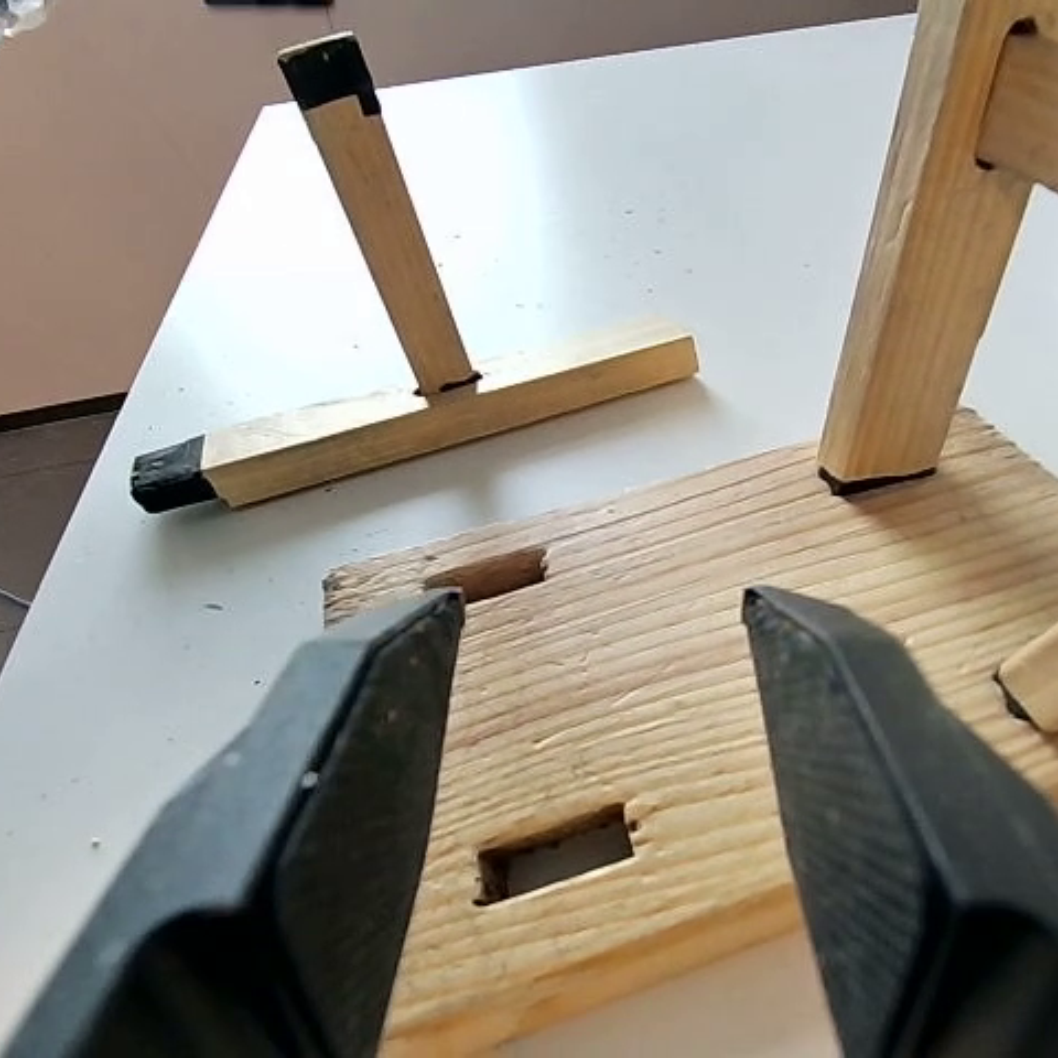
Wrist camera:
Q1. What's the actual width across the short bar? Use a full sentence.
A1. The short bar measures 2.3 cm across.

